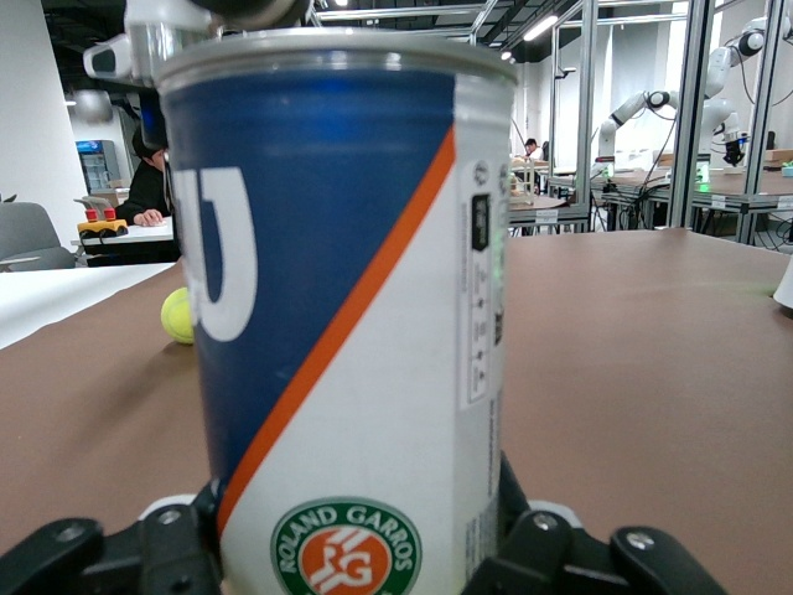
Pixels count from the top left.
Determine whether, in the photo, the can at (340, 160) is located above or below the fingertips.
above
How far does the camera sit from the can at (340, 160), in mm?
78 mm
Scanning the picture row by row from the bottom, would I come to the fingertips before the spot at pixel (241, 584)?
no
